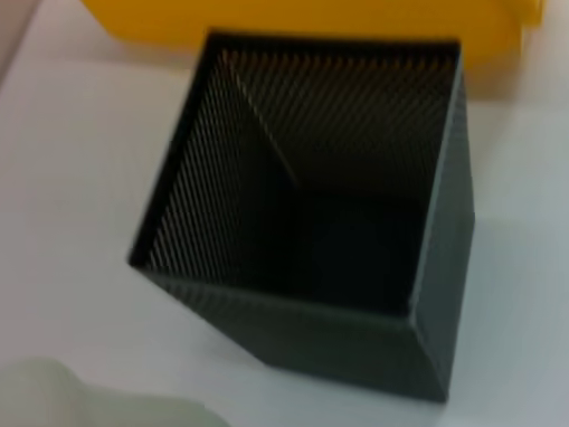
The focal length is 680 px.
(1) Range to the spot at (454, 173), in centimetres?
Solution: 17.7
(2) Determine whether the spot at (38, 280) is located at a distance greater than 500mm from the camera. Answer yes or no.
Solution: No
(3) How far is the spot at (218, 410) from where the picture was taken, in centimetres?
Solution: 25.3
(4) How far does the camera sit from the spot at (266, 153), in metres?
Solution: 0.234
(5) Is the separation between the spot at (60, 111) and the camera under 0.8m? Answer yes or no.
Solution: Yes
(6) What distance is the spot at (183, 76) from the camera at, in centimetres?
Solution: 32.2
